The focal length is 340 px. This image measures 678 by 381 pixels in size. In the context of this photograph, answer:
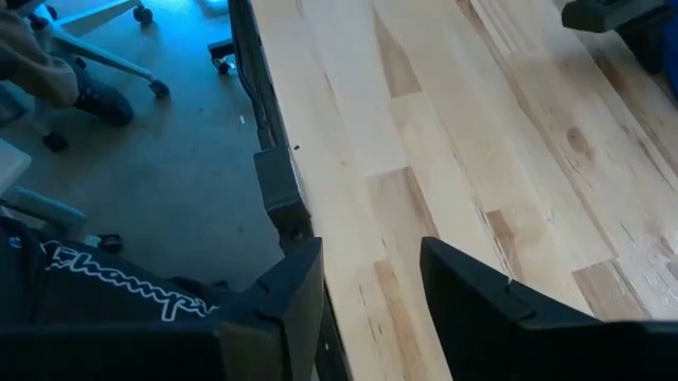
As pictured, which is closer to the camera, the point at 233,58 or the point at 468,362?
the point at 468,362

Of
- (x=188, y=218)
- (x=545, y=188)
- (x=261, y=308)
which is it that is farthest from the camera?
(x=188, y=218)

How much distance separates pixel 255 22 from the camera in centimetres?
34.8

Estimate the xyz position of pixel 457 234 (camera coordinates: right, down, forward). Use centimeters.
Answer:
(8.8, 3.5, 27.0)

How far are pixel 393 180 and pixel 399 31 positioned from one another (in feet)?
0.55

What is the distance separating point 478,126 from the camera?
1.011ft

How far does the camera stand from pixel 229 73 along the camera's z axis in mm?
1253

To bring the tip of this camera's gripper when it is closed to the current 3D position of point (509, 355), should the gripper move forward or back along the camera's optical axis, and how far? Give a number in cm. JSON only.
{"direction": "back", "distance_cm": 4.9}

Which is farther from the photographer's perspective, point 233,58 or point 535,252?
point 233,58

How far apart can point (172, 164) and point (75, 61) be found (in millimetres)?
484

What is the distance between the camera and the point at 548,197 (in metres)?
0.28

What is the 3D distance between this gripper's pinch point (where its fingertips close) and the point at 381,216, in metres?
0.17

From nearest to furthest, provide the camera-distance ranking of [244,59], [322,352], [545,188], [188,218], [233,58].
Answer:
[322,352] < [545,188] < [244,59] < [188,218] < [233,58]

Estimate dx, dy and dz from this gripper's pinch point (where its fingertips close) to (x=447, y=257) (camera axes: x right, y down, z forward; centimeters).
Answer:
(1.6, -0.1, -2.1)

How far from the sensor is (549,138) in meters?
0.31

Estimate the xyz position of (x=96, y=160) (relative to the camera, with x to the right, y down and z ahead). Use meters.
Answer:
(-0.814, -0.096, 1.112)

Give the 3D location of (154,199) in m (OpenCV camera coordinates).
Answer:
(-0.601, 0.031, 1.071)

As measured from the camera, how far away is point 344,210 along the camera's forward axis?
0.902 ft

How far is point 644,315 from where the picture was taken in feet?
0.82

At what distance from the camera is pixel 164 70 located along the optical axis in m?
1.25

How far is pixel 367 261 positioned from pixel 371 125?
0.12 m

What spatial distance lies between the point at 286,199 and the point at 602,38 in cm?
37.0

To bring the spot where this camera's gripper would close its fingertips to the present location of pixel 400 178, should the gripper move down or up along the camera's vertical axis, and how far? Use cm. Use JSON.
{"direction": "up", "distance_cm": 2.8}

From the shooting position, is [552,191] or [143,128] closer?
[552,191]

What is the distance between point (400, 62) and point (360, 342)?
0.25m

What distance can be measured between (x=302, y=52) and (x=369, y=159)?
13.1 cm

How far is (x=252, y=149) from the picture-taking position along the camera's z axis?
1142 millimetres
